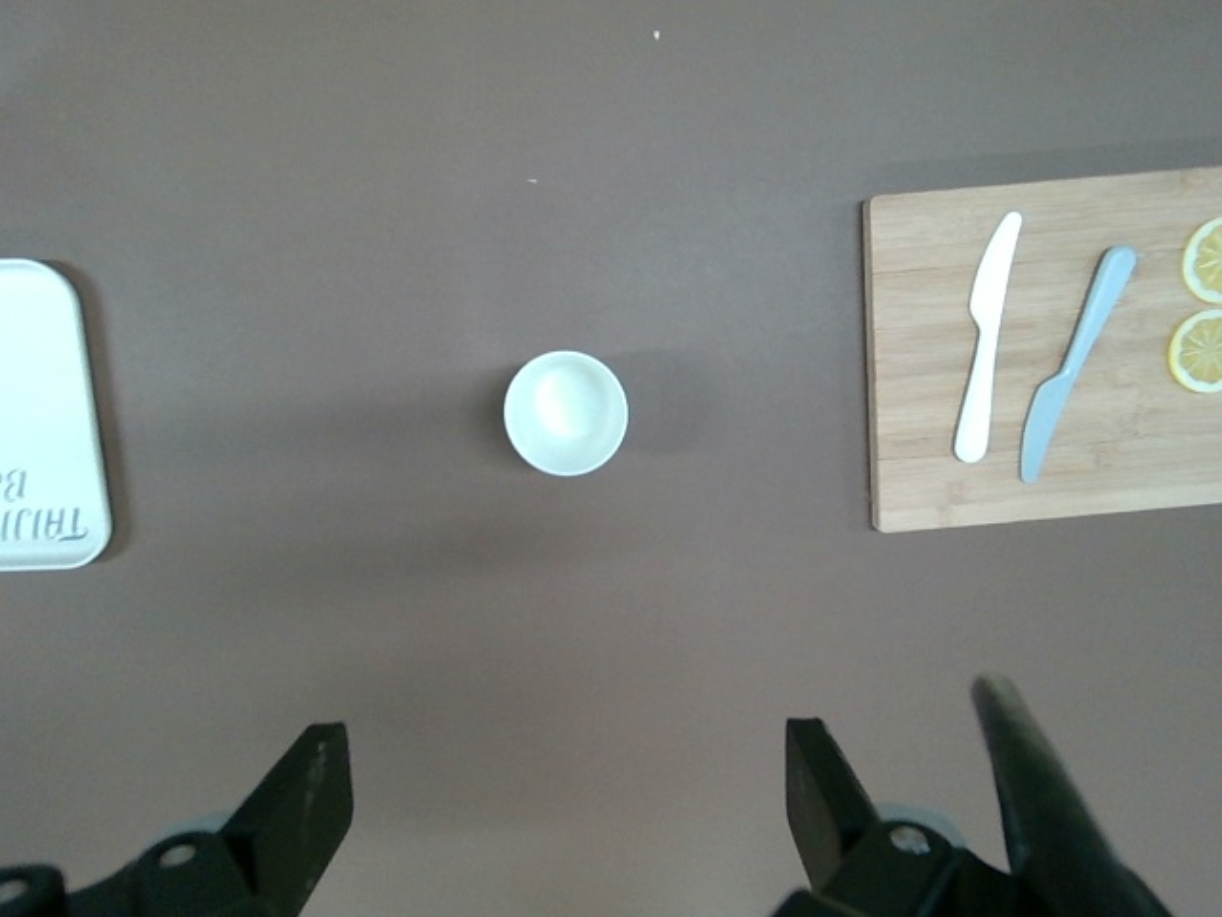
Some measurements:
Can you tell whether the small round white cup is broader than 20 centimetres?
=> no
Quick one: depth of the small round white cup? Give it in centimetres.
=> 47.0
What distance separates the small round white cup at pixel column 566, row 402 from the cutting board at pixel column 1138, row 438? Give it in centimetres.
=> 41.3
